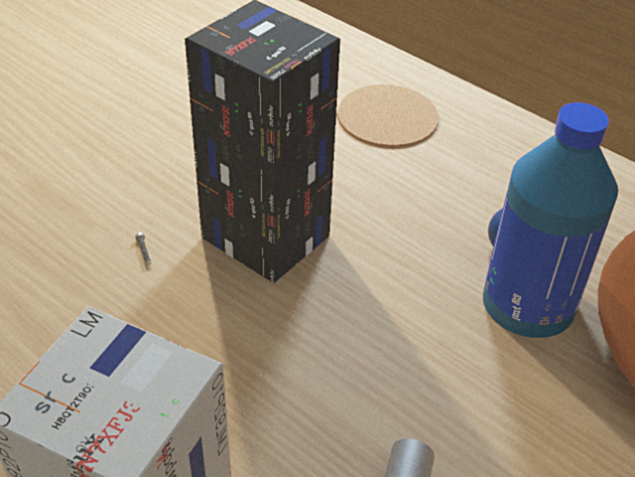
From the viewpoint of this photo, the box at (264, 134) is 57.0 centimetres away.
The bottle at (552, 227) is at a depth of 55.9 centimetres.
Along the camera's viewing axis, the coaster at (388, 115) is 81.3 centimetres out.
